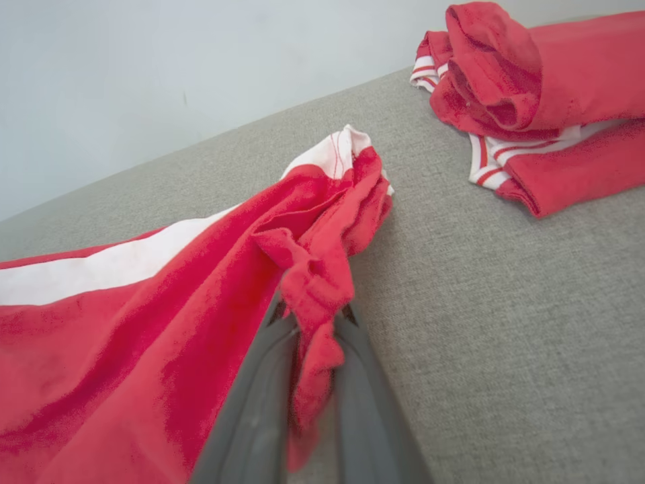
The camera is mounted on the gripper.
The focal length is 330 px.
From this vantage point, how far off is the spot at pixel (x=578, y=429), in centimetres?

Looks like 10 cm.

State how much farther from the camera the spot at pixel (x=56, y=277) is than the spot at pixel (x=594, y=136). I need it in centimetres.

My estimate is 5 cm.

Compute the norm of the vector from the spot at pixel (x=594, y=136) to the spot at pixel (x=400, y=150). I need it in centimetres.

Around 10 cm.

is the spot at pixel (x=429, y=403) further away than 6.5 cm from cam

yes

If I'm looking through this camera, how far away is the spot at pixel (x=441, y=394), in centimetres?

12 cm.

